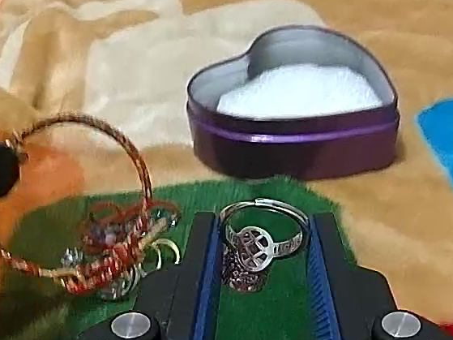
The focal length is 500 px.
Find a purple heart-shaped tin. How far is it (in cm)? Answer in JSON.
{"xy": [295, 121], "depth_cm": 21.1}
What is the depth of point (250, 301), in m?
0.177
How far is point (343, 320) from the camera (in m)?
0.079
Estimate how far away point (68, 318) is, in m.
0.177
